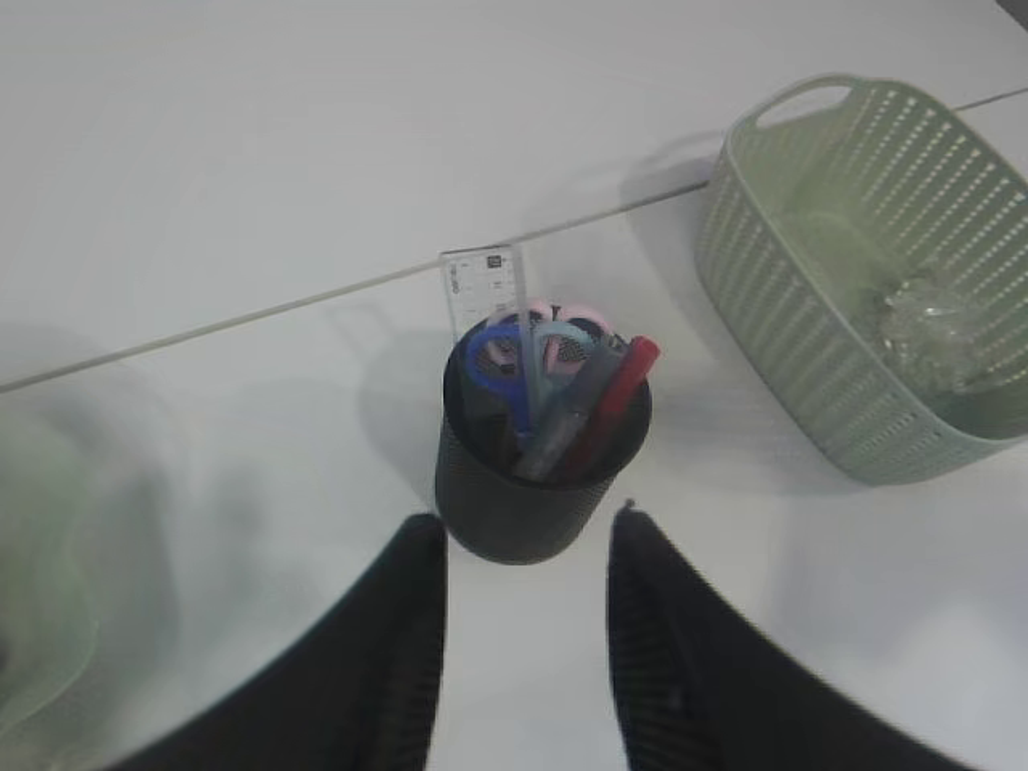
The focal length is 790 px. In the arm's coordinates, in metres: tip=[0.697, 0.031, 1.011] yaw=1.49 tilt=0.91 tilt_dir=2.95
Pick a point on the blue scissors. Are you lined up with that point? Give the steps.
Blue scissors: pixel (493, 376)
Going straight down, the gripper lands at: (430, 735)
Gap right in the picture: about 0.011 m
Gap up in the picture: about 0.116 m
Picture right, in the arm's axes = (cos(yaw), sin(yaw)) = (cos(1.49), sin(1.49)) = (0.081, 0.997)
Picture up, in the arm's axes = (-sin(yaw), cos(yaw)) = (-0.997, 0.081)
Move = gap right * picture right + gap up * picture up = 0.011 * (0.081, 0.997) + 0.116 * (-0.997, 0.081) = (-0.115, 0.020) m
New position = tip + move = (0.697, 0.031) + (-0.115, 0.020) = (0.582, 0.051) m
Length of the move = sqrt((-0.115)^2 + 0.020^2) = 0.117 m
Lined up (within 0.02 m)? 0.117 >= 0.02, so no
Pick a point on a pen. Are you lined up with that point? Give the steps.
Pen: pixel (566, 416)
Going straight down, the gripper lands at: (430, 735)
Gap right in the picture: about 0.041 m
Gap up in the picture: about 0.106 m
Picture right, in the arm's axes = (cos(yaw), sin(yaw)) = (cos(1.49), sin(1.49)) = (0.081, 0.997)
Picture up, in the arm's axes = (-sin(yaw), cos(yaw)) = (-0.997, 0.081)
Move = gap right * picture right + gap up * picture up = 0.041 * (0.081, 0.997) + 0.106 * (-0.997, 0.081) = (-0.102, 0.049) m
New position = tip + move = (0.697, 0.031) + (-0.102, 0.049) = (0.595, 0.080) m
Length of the move = sqrt((-0.102)^2 + 0.049^2) = 0.113 m
Lined up (within 0.02 m)? 0.113 >= 0.02, so no
